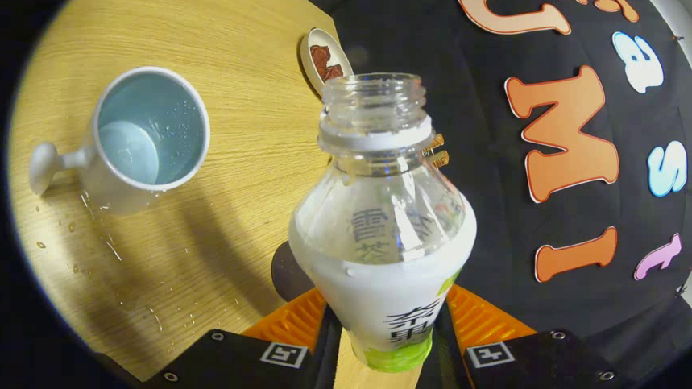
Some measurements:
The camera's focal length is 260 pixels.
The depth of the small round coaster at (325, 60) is 54.2cm.
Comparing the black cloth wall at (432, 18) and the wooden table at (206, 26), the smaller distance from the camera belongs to the wooden table.
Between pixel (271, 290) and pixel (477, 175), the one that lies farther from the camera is pixel (477, 175).
